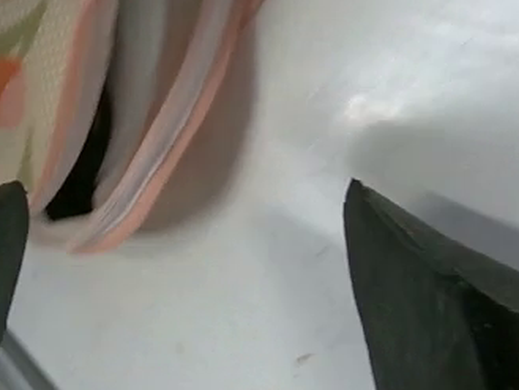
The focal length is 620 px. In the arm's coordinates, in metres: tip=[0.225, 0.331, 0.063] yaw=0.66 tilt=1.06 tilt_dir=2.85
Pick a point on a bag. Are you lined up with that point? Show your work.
Bag: pixel (68, 35)
Going straight down, the gripper lands at: (311, 176)
Gap right in the picture ~ -0.044 m
Gap up in the picture ~ 0.041 m
Picture right, in the arm's axes = (cos(yaw), sin(yaw)) = (cos(0.66), sin(0.66)) = (0.790, 0.613)
Picture up, in the arm's axes = (-sin(yaw), cos(yaw)) = (-0.613, 0.790)
Move = gap right * picture right + gap up * picture up = -0.044 * (0.790, 0.613) + 0.041 * (-0.613, 0.790) = (-0.060, 0.005) m
Goal = tip + move = (0.225, 0.331) + (-0.060, 0.005) = (0.165, 0.336) m
Distance to move = sqrt((-0.060)**2 + 0.005**2) = 0.060 m
Lined up (within 0.02 m)? 0.060 >= 0.02, so no
